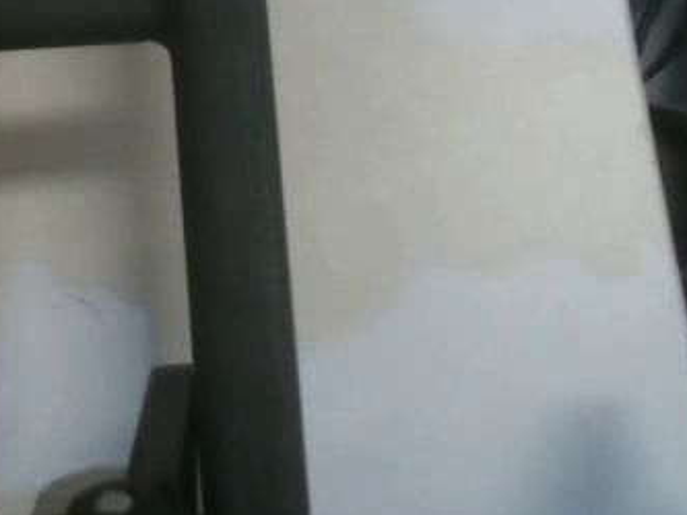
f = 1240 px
| camera range to point column 75, row 122 | 0.247 m |
| distance from camera to point column 512, row 400 | 0.248 m |
| bar (x, y) | column 223, row 178 |
